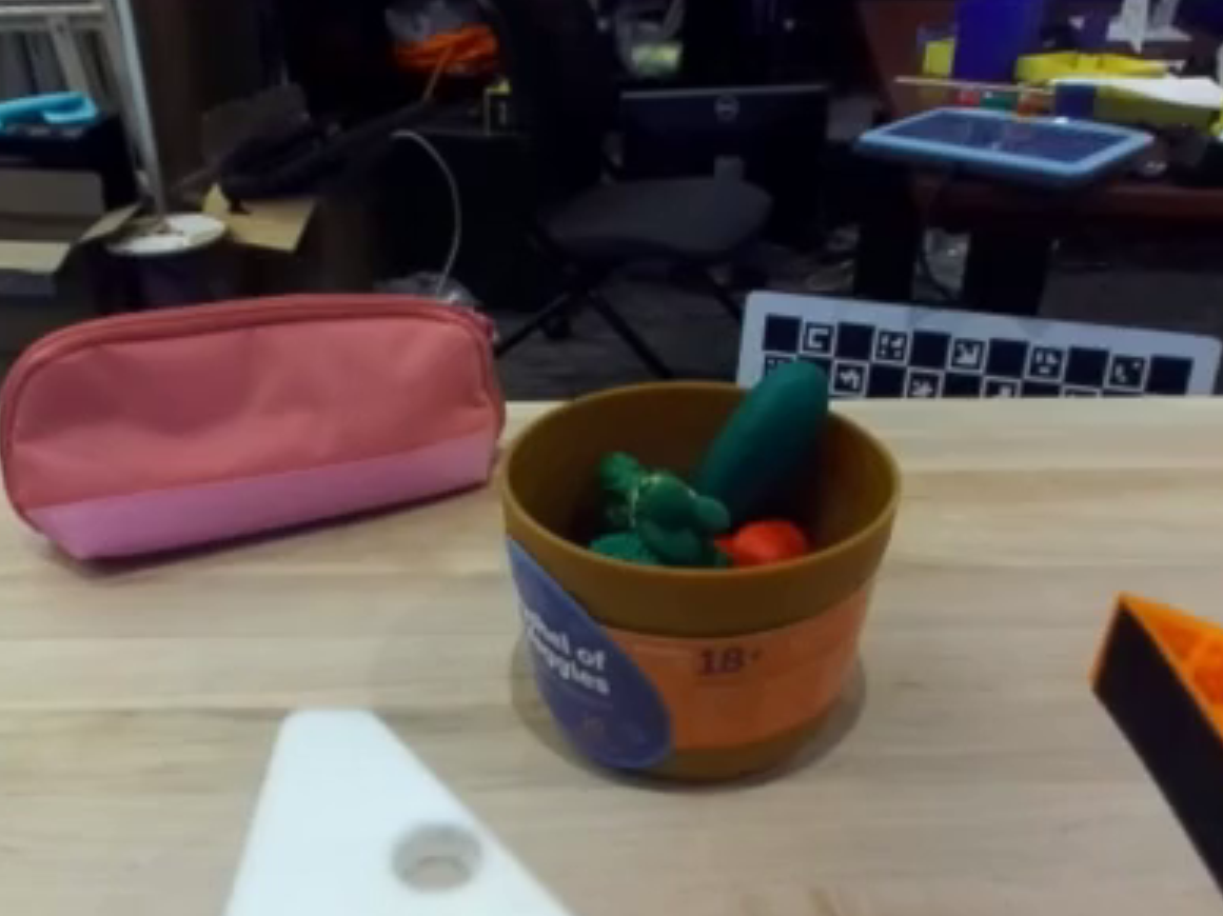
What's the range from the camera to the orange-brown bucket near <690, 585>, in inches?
approximately 14.0 in
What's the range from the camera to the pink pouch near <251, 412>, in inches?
approximately 21.1 in
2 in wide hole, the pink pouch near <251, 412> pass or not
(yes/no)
no
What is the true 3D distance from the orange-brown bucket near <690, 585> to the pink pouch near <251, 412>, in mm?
approximately 272 mm
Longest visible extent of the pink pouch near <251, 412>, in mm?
approximately 233 mm
